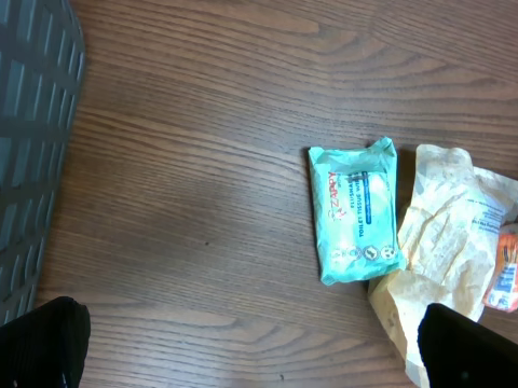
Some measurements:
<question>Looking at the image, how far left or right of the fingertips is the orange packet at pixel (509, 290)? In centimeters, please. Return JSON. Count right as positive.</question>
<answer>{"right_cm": 23.1}</answer>
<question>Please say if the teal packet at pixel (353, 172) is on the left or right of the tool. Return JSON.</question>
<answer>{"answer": "right"}</answer>
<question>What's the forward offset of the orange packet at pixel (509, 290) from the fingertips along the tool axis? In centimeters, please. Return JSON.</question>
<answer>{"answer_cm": 17.0}</answer>
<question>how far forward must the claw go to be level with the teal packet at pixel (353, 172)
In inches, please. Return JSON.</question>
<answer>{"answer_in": 8.4}</answer>
